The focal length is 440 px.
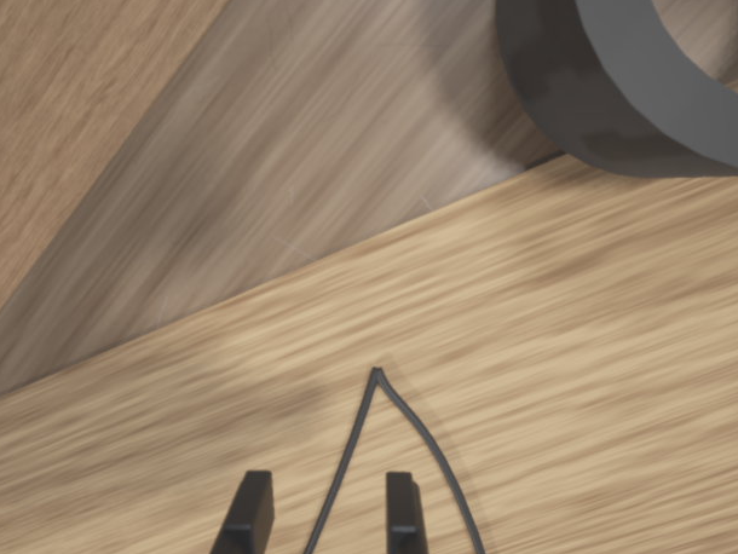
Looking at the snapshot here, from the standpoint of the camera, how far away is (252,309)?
0.147m

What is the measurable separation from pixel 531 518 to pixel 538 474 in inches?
0.70

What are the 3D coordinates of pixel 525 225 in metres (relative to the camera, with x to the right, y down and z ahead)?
(0.049, -0.016, 0.140)

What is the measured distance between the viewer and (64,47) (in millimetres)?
825

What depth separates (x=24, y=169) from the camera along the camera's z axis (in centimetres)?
87.3

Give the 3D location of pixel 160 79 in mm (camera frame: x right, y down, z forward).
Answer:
(-395, -374, 833)

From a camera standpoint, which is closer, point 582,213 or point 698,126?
point 698,126

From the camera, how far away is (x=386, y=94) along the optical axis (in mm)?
134

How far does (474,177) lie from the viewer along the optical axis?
138 mm

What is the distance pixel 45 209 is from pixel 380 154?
3.295 ft

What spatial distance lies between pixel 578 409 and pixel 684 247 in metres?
0.062

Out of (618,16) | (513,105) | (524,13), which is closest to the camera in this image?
(618,16)

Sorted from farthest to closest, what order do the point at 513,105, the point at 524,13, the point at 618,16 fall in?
the point at 513,105
the point at 524,13
the point at 618,16

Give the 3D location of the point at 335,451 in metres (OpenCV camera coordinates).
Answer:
(-0.012, 0.062, 0.157)

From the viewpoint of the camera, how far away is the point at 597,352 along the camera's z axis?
148 millimetres

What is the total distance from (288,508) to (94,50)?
3.174 feet

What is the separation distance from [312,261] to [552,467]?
110 mm

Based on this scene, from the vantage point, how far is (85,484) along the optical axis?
0.162 m

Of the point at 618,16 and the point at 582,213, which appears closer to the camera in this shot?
the point at 618,16

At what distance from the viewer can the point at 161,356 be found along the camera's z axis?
151 millimetres

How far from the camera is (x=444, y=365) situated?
15.0 centimetres

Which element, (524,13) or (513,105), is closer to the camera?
(524,13)

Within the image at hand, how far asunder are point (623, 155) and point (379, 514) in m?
0.141
